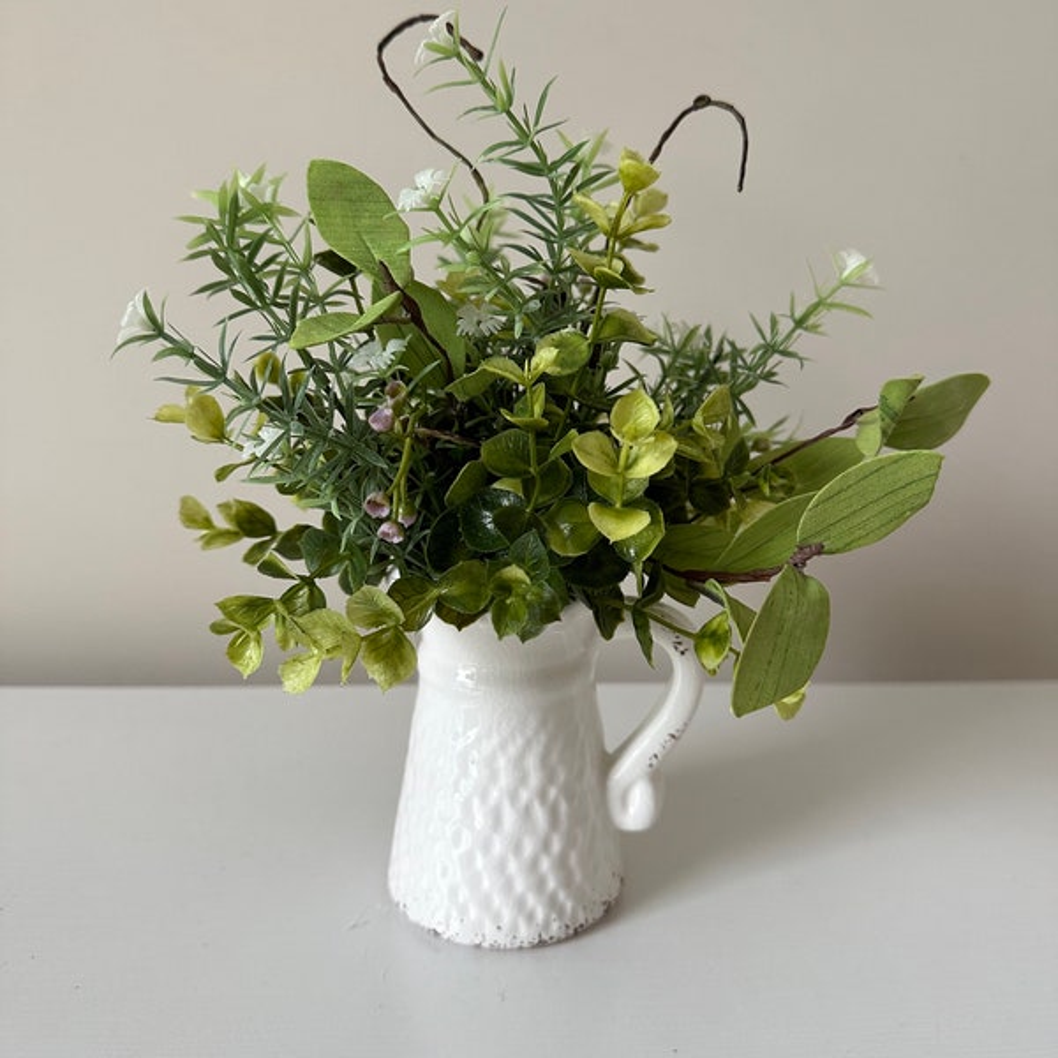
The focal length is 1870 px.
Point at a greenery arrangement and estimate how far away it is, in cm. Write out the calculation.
Pixel: (514, 415)
Endpoints: (133, 302), (901, 521)
Size in the image = √((901 - 133)² + (521 - 302)²) = 799 px
Physical size ≈ 31.5 cm
Depth = focal length × physical size / size in the image = 1870 × 31.5 / 799 = 73.7 cm
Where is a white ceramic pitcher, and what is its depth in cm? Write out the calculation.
Pixel: (524, 783)
Endpoints: (464, 942), (588, 610)
Size in the image = √((588 - 464)² + (942 - 610)²) = 354 px
Physical size ≈ 15.3 cm
Depth = focal length × physical size / size in the image = 1870 × 15.3 / 354 = 80.8 cm
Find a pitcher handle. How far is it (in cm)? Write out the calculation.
Pixel: (653, 734)
Endpoints: (625, 829), (678, 616)
Size in the image = √((678 - 625)² + (829 - 616)²) = 219 px
Physical size ≈ 9.9 cm
Depth = focal length × physical size / size in the image = 1870 × 9.9 / 219 = 84.5 cm
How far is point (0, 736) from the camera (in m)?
1.02
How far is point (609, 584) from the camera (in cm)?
76.1
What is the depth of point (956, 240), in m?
1.09
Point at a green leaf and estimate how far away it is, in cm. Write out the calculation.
Pixel: (782, 642)
Endpoints: (745, 715), (813, 577)
Size in the image = √((813 - 745)² + (715 - 577)²) = 154 px
Physical size ≈ 5.7 cm
Depth = focal length × physical size / size in the image = 1870 × 5.7 / 154 = 69.2 cm
